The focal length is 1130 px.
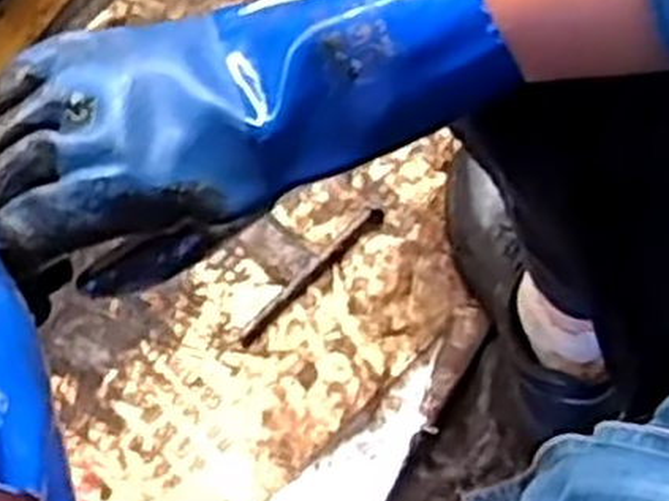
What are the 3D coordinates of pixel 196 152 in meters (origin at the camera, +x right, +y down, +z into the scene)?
(-0.056, -0.040, 0.459)

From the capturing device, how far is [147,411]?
0.850 metres

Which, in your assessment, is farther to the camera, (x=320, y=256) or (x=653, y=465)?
(x=320, y=256)

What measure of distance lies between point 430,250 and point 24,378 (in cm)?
52.7

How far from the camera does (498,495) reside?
545 mm

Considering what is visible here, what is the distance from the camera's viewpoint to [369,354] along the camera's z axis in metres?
0.865

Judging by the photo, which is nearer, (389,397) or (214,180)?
(214,180)

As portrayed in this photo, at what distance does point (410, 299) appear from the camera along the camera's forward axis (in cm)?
87.7

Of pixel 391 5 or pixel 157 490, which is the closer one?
pixel 391 5

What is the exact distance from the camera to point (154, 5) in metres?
0.918

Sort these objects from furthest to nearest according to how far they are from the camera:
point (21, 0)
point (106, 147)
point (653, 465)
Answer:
1. point (21, 0)
2. point (106, 147)
3. point (653, 465)

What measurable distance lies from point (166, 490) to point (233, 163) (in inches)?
16.84

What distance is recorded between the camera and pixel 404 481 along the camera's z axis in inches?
32.82

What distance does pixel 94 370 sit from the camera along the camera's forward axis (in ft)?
2.811

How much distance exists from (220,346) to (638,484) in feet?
1.809

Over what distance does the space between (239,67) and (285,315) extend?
0.422m

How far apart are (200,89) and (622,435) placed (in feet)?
0.710

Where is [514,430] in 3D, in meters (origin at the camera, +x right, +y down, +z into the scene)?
(0.138, 0.139, 0.865)

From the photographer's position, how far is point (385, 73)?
1.497ft

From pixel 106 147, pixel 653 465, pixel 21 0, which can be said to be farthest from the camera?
pixel 21 0

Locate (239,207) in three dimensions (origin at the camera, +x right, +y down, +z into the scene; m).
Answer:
(-0.040, -0.018, 0.470)

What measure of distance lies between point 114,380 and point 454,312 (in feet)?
0.879

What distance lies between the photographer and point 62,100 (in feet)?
1.538
